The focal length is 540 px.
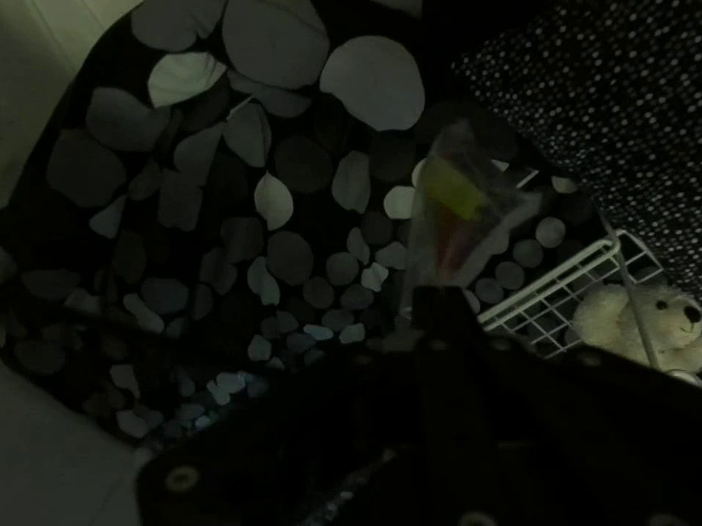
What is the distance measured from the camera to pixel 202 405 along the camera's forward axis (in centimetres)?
102.4

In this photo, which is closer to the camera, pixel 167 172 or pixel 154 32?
pixel 154 32

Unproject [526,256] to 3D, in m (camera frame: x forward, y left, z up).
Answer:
(0.725, -0.235, 0.009)

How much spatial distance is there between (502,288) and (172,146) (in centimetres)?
48.0

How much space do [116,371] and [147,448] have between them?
25.4 centimetres

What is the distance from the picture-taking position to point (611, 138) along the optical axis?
0.44 metres

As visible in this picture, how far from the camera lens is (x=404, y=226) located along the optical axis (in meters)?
0.72

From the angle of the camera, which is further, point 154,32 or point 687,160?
point 154,32

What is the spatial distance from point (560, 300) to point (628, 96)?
226mm

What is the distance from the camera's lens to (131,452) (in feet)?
4.05

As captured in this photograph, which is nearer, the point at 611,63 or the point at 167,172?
the point at 611,63

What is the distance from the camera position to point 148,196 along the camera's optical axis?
0.75 m

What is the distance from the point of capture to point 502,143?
56.4cm

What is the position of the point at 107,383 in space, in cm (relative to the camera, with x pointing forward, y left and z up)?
(105.3, 48.4, -23.9)

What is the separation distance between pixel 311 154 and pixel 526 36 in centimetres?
33.5

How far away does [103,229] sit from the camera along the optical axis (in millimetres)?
789

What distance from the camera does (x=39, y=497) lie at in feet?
3.60

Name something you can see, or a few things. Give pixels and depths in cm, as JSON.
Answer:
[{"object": "cream plush bear", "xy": [669, 329], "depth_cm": 49.2}]
